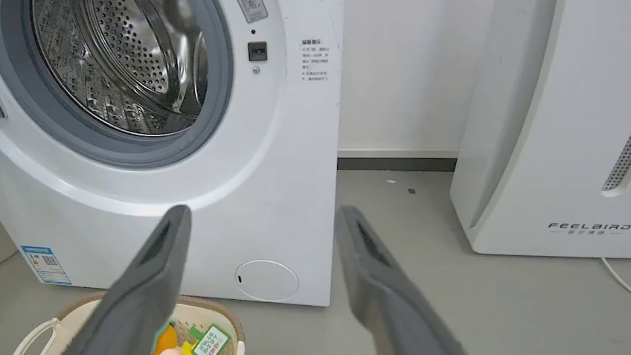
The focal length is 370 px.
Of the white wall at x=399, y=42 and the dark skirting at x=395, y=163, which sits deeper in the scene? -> dark skirting
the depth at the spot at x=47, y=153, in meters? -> 0.528
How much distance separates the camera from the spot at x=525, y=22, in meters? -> 0.611
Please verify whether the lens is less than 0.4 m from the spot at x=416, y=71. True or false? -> false
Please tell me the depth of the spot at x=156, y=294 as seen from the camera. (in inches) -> 3.1
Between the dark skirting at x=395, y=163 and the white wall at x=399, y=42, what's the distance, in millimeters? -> 330
